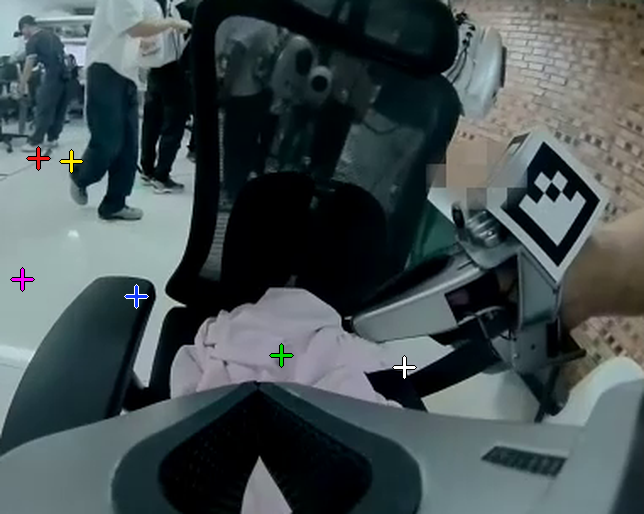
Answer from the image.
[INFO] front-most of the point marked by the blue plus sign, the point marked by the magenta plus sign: the point marked by the blue plus sign
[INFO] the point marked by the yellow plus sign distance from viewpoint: 155.4 cm
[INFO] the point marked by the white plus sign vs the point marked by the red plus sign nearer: the point marked by the white plus sign
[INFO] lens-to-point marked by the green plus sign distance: 34.5 cm
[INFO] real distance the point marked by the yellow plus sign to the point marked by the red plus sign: 40.0 cm
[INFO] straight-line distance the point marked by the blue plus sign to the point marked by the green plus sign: 21.0 cm
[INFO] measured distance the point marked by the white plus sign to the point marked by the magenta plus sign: 144.4 cm
